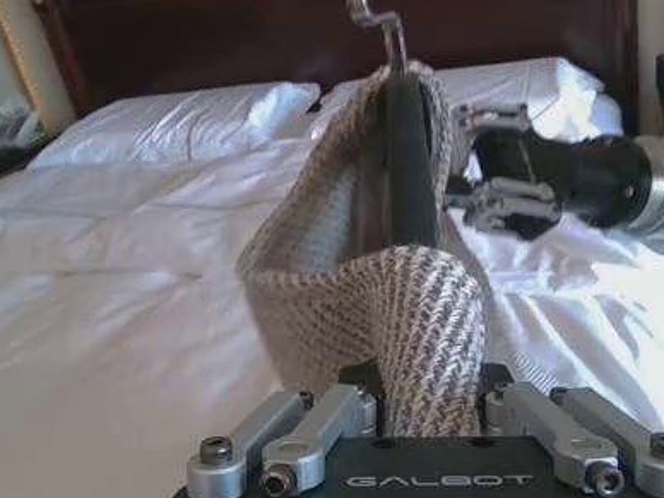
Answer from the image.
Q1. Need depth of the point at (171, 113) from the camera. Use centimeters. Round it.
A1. 207 centimeters

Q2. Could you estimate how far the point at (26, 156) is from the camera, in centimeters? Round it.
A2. 227 centimeters

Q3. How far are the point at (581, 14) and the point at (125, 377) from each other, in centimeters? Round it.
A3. 149 centimeters

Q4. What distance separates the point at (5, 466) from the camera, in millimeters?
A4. 904 millimeters

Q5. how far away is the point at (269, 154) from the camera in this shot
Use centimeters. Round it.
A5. 156 centimeters

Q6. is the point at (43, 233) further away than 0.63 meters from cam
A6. yep

